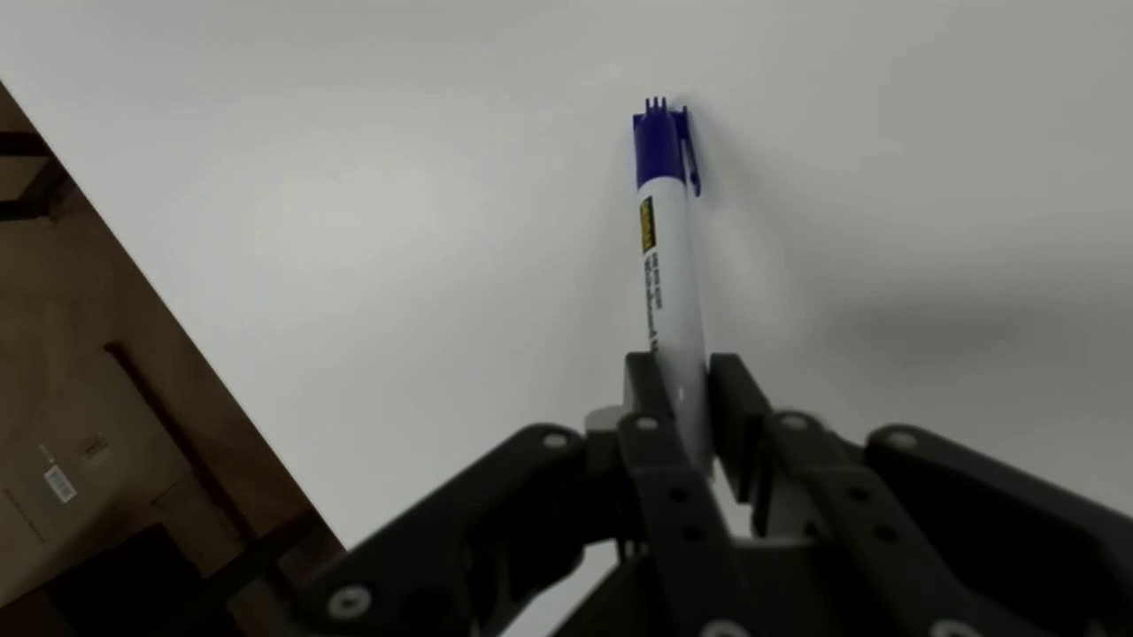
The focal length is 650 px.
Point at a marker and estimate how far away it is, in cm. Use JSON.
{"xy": [662, 140], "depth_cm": 20.6}
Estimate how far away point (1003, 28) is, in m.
0.194
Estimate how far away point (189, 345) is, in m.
1.250
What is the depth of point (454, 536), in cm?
9.5
